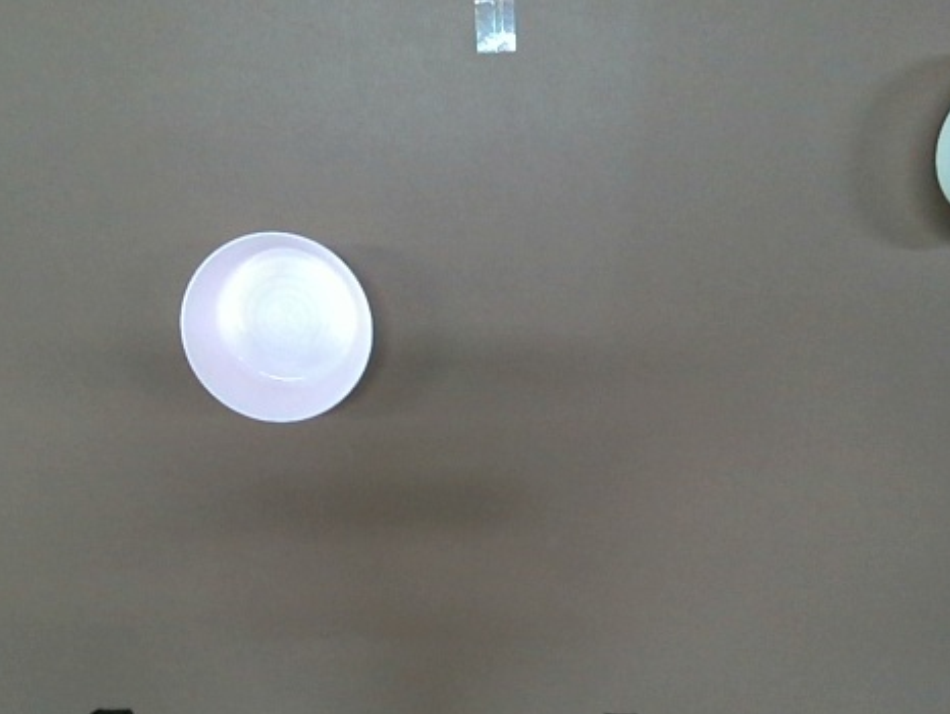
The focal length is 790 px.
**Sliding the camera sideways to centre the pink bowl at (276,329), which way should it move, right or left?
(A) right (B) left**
B

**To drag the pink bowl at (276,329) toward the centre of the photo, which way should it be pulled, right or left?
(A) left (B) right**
B

